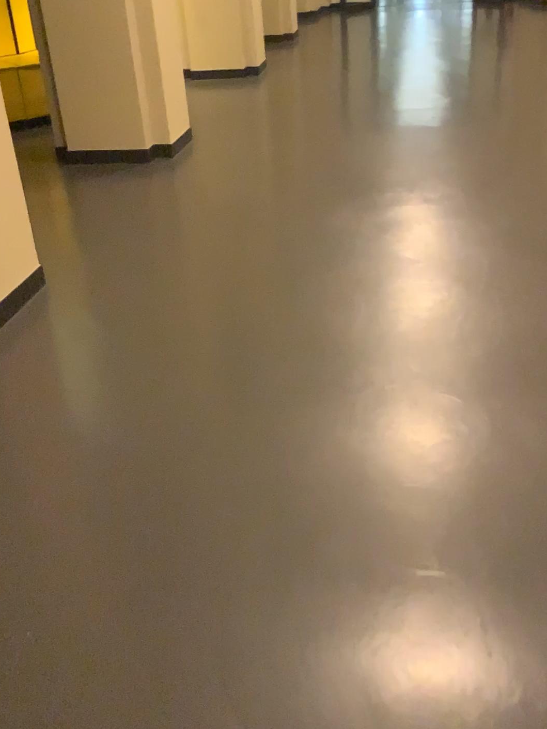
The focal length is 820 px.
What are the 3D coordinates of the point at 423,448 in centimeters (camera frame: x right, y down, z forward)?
(43, 24, 235)

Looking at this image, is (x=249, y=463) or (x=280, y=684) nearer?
(x=280, y=684)

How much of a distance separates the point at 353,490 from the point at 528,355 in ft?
3.09

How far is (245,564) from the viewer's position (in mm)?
1988

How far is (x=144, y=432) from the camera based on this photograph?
254cm

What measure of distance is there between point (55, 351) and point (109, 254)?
0.99 metres

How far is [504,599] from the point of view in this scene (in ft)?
5.97

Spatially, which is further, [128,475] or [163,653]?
[128,475]

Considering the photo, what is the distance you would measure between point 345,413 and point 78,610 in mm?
1009

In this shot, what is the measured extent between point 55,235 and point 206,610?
2802mm

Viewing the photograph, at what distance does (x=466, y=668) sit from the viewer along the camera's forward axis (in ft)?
5.47

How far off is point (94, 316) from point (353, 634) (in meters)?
1.96

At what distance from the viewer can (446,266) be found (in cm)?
350

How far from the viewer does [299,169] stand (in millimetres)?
4906

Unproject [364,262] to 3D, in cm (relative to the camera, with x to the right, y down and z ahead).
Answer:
(41, -45, 360)

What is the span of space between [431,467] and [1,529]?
1.15m

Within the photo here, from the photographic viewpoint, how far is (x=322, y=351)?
115 inches

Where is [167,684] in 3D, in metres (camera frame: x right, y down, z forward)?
(-0.21, 0.64, 1.70)

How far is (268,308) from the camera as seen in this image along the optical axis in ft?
10.7

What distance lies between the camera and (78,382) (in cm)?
287
